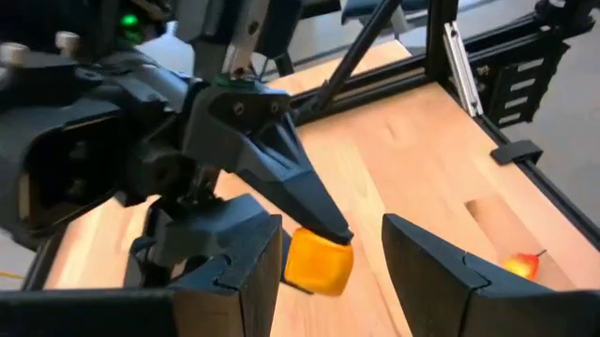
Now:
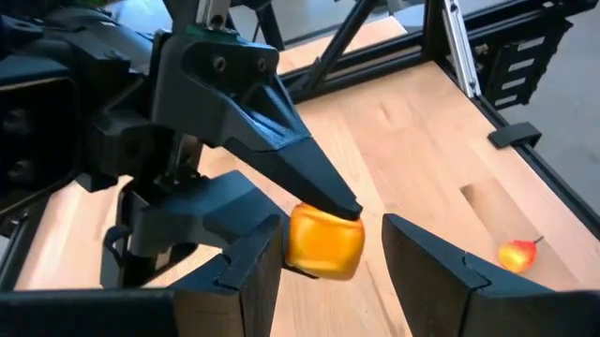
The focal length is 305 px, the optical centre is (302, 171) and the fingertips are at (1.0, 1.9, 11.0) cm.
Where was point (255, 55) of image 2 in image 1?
[269, 100]
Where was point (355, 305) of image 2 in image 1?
[365, 318]
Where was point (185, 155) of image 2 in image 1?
[205, 180]
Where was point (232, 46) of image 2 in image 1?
[251, 94]
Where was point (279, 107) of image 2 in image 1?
[288, 143]
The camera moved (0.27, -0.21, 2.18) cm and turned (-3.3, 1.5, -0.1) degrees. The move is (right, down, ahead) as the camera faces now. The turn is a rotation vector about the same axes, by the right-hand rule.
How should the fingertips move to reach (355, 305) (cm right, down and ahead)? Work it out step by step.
In image 1: (365, 318)
Lens distortion: small
Corrected for the turn = (365, 318) rotated by (3.3, -1.5, 0.1) degrees = (355, 296)
Shift in y = 296 - 305 = -9 px, too small to triangulate
Estimated depth: about 32.1 cm
Right of the camera: about 5.7 cm
Down from the camera: about 14.3 cm
Offset = (right, down, depth) - fingertips = (5.7, 14.3, 32.1) - (1.0, 1.9, 11.0) = (4.7, 12.4, 21.1) cm
Between the fingers? no
